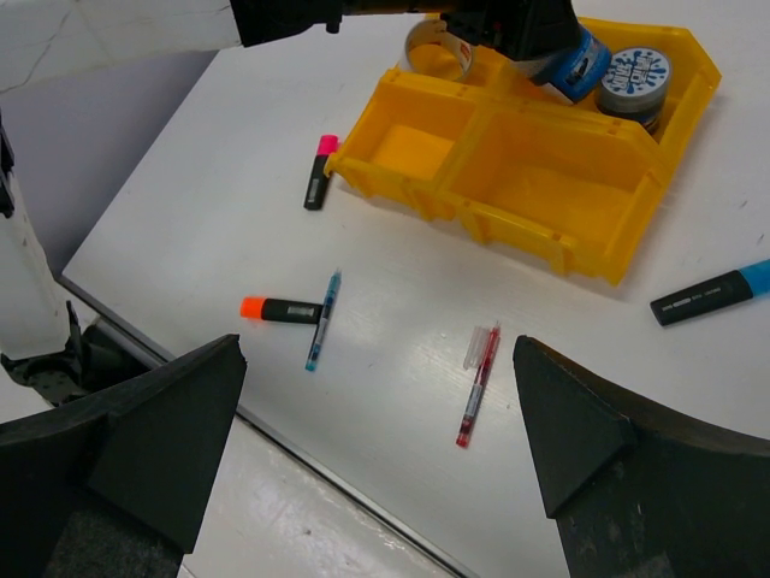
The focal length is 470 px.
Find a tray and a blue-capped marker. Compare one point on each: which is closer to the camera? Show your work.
Tray: at (529, 182), depth ≈ 50.8 cm
Blue-capped marker: at (711, 293), depth ≈ 39.5 cm
Depths: 39.5 < 50.8
Closer to the camera: blue-capped marker
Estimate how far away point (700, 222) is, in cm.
43.4
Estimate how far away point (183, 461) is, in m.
0.11
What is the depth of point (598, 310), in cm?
43.6
